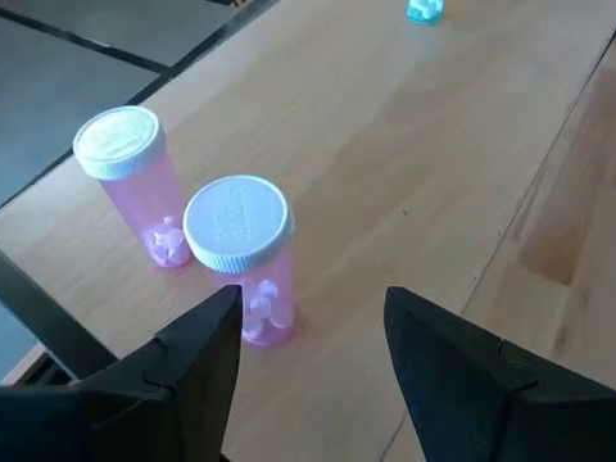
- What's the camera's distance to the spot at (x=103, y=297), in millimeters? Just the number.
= 161
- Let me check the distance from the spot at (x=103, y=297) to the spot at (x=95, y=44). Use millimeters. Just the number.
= 2578
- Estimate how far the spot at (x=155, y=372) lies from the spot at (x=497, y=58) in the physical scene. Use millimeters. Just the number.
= 251
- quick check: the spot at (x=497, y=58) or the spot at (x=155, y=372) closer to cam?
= spot at (x=155, y=372)
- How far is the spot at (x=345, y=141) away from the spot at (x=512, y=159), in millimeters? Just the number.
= 76
